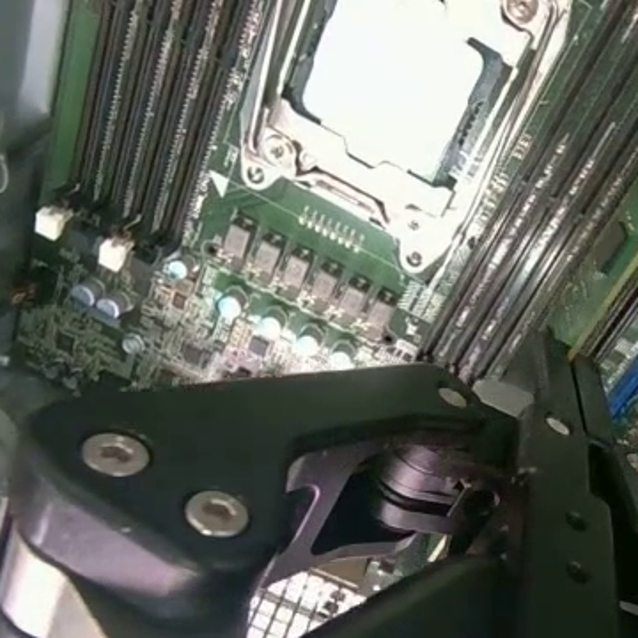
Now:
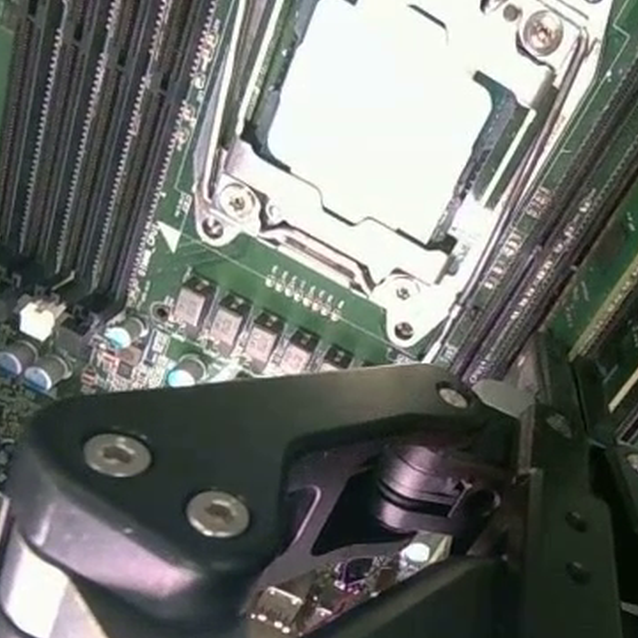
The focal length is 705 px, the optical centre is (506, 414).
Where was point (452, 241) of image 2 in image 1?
[453, 181]
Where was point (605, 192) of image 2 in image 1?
[576, 135]
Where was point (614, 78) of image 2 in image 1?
[580, 41]
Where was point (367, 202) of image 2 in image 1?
[384, 148]
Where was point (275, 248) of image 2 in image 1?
[308, 190]
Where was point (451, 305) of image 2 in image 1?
[453, 235]
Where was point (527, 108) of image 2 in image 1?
[511, 67]
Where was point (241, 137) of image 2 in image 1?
[281, 96]
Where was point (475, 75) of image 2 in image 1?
[469, 40]
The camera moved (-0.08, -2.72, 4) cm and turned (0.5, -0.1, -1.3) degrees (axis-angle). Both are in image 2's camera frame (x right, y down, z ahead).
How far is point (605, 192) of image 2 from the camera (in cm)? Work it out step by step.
Same point in image 1: (576, 135)
Lens distortion: small
With the camera's turn undone = (576, 135) rotated by (-0.5, 0.1, 1.3) degrees = (583, 144)
Shift in y = 144 − 192 = -48 px
Pixels from centre = 144 − 414 = -270 px
Depth = (focal length × move down − pixels from centre × move ahead) ÷ shift = (705 × (-2.72) − (-270) × 4) ÷ (-48) = (-1917.6 − (-1080)) ÷ (-48) = -837.6 ÷ (-48) = 17.4 cm
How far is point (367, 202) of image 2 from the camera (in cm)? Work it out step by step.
Same point in image 1: (384, 148)
Lens distortion: small
With the camera's turn undone = (384, 148) rotated by (-0.5, 0.1, 1.3) degrees = (392, 152)
Shift in y = 152 − 202 = -50 px
Pixels from centre = 152 − 414 = -262 px
Depth = (focal length × move down − pixels from centre × move ahead) ÷ shift = (705 × (-2.72) − (-262) × 4) ÷ (-50) = (-1917.6 − (-1048)) ÷ (-50) = -869.6 ÷ (-50) = 17.4 cm
